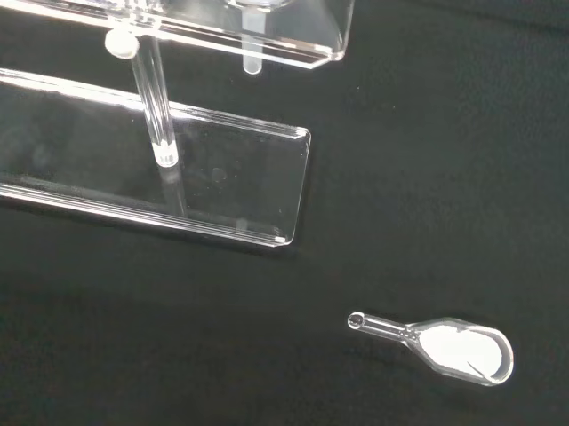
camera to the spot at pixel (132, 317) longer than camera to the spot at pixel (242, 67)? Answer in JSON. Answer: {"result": false}
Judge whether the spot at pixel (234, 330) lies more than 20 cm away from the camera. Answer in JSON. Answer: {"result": true}
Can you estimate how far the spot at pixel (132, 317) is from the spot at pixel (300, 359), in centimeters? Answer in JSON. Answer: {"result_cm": 11.1}
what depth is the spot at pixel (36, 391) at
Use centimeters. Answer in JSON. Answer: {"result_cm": 32.5}
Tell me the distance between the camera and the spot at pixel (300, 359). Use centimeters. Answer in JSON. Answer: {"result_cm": 34.8}
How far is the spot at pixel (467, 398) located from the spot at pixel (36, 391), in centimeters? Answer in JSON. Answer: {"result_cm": 26.5}
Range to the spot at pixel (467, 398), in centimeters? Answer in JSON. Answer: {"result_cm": 34.9}
